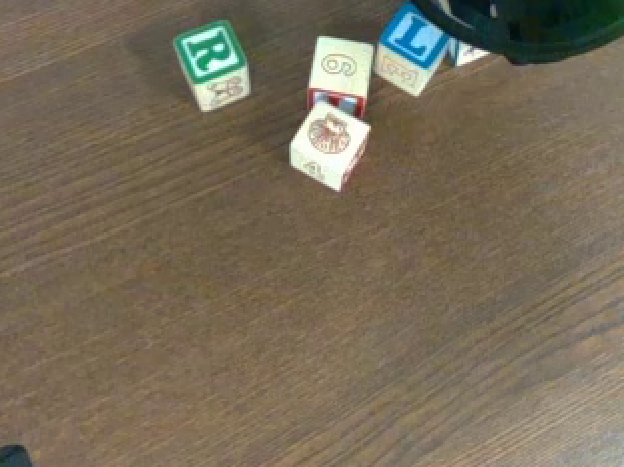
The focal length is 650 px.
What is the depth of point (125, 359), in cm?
31.8
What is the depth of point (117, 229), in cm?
33.4
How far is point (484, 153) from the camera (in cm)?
36.2
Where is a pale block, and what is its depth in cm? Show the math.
Position in the image: (328, 147)
Edge pixels: (311, 176), (346, 114)
Apparent size = sqrt((346 - 311)^2 + (176 - 114)^2) = 71 px
Real size ≈ 3.7 cm
Depth = focal length * real size / apparent size = 650 * 3.7 / 71 = 33.9 cm
